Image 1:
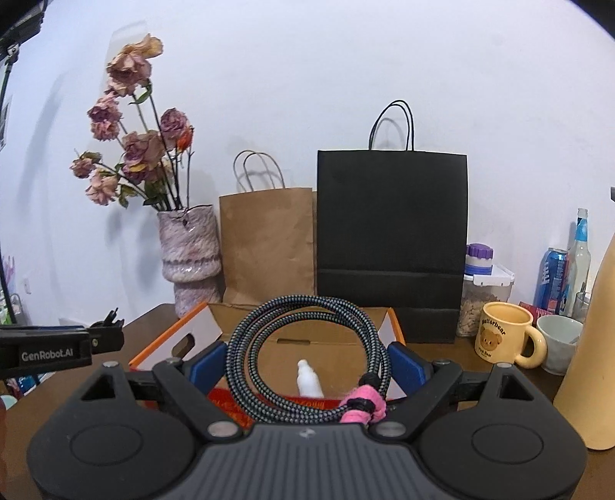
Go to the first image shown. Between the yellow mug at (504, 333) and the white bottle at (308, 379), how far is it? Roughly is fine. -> 31 cm
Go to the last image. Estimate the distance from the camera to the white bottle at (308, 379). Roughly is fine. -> 35 cm
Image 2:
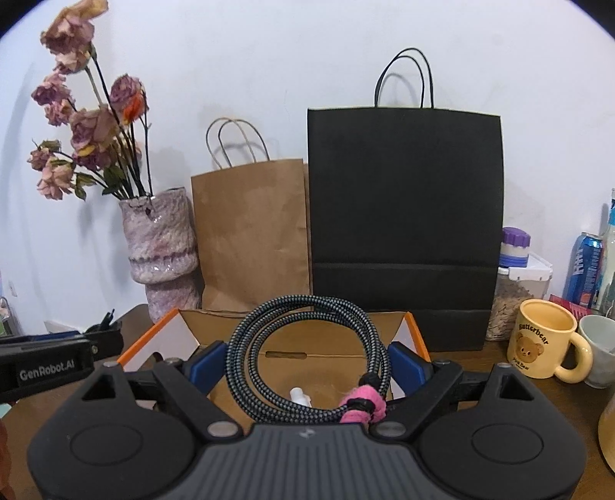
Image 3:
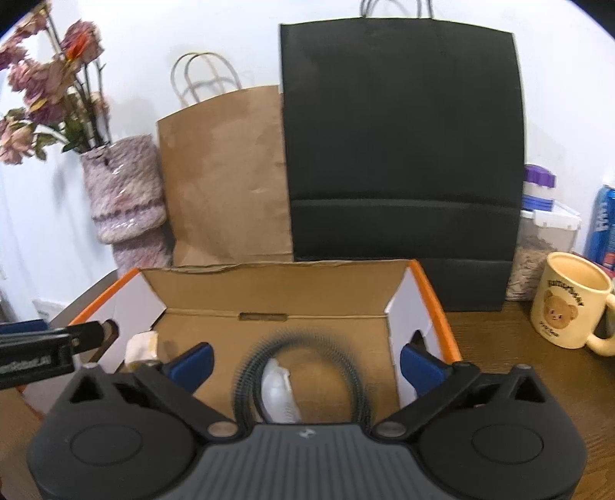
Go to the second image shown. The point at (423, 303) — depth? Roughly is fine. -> 36 cm
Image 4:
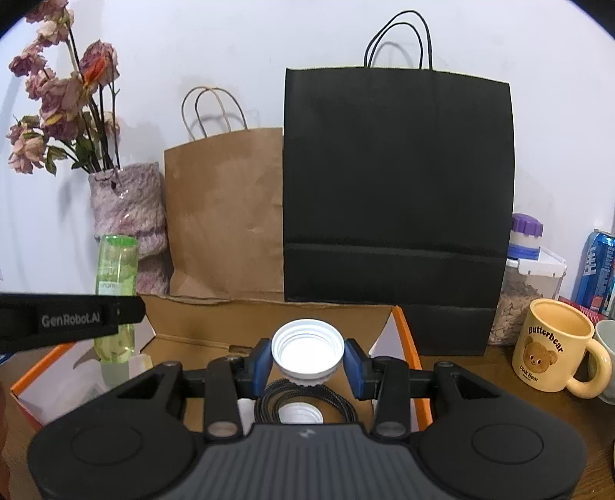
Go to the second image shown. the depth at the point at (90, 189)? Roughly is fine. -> 54 cm
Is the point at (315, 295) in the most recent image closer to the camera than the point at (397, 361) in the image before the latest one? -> no
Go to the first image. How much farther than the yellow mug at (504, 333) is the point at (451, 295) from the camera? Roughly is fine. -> 8 cm
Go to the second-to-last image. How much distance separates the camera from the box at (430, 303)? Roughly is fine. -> 21 cm
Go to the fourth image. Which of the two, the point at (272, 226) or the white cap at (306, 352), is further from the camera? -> the point at (272, 226)
